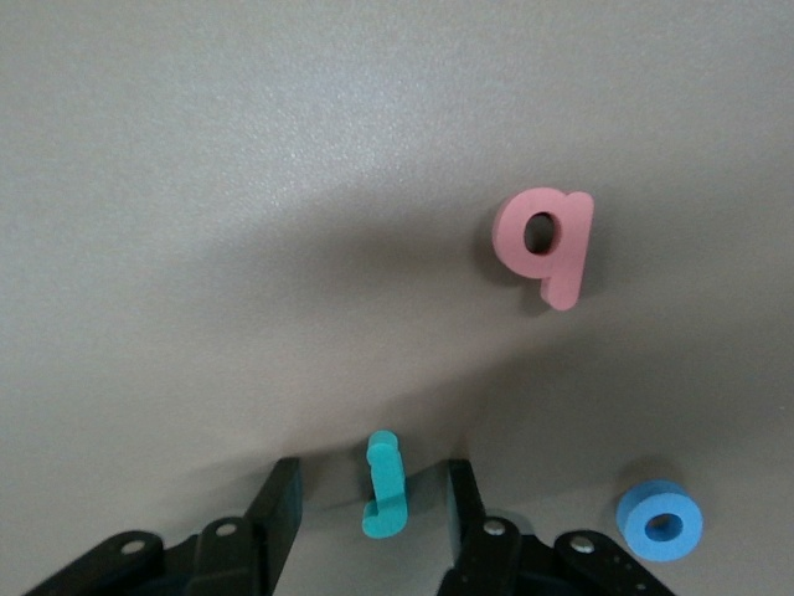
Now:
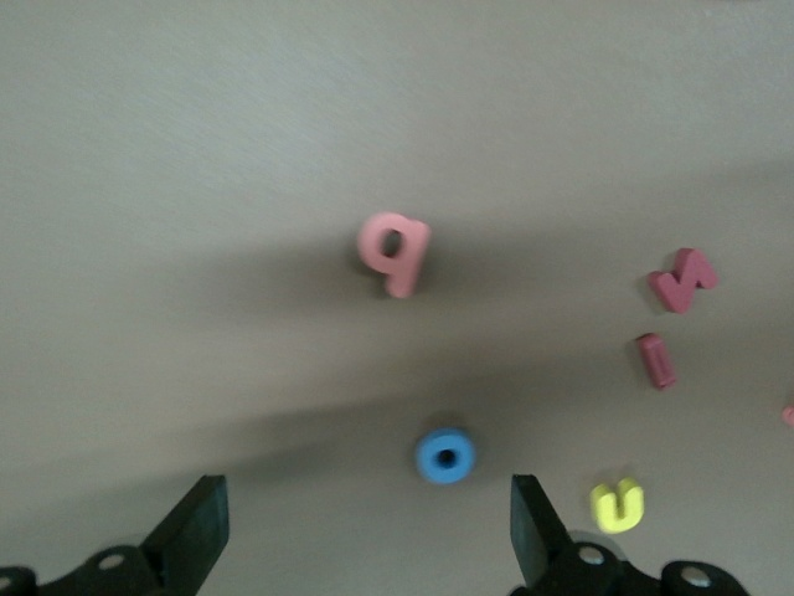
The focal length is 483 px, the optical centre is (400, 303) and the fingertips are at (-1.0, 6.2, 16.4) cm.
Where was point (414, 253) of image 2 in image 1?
[577, 242]
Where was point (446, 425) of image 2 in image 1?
[658, 477]
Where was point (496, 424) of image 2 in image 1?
[728, 478]
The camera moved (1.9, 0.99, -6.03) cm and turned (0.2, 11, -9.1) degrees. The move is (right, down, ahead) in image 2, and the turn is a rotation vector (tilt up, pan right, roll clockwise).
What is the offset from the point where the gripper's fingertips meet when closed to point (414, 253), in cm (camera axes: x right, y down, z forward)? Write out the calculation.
Match in image 1: (577, 242)
Lens distortion: small
With the camera's turn undone = (577, 242) rotated by (-0.2, -11, 9.1) degrees = (485, 267)
Disparity in x = 485 - 414 = 71 px
Pixels from centre = 485 - 400 = 85 px
Depth = (focal length * move right - pixels from centre * move ahead) / disparity = (483 * 1.9 - 85 * (-6.03)) / 71 = (917.7 - (-512.55)) / 71 = 1430.25 / 71 = 20.1 cm
Right of the camera = (x - centre x) * depth / focal length = (414 - 400) * 20.1 / 483 = 0.6 cm
Down from the camera = (y - centre y) * depth / focal length = (253 - 303) * 20.1 / 483 = -2.1 cm
From the fingertips = (right, down, depth) - fingertips = (0.6, -2.1, 20.1) - (-1.0, 6.2, 16.4) = (1.6, -8.3, 3.7) cm
Is that point where the fingertips would close? no
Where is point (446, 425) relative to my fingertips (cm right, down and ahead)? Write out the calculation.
Match in image 1: (658, 477)
Lens distortion: small
With the camera's turn undone = (658, 477) rotated by (-0.2, -11, 9.1) degrees = (522, 495)
Disparity in x = 522 - 446 = 76 px
Pixels from centre = 522 - 400 = 122 px
Depth = (focal length * move right - pixels from centre * move ahead) / disparity = (483 * 1.9 - 122 * (-6.03)) / 76 = (917.7 - (-735.66)) / 76 = 1653.36 / 76 = 21.8 cm
Right of the camera = (x - centre x) * depth / focal length = (446 - 400) * 21.8 / 483 = 2.1 cm
Down from the camera = (y - centre y) * depth / focal length = (425 - 303) * 21.8 / 483 = 5.5 cm
From the fingertips = (right, down, depth) - fingertips = (2.1, 5.5, 21.8) - (-1.0, 6.2, 16.4) = (3.1, -0.7, 5.4) cm
Is that point where the fingertips would close? no
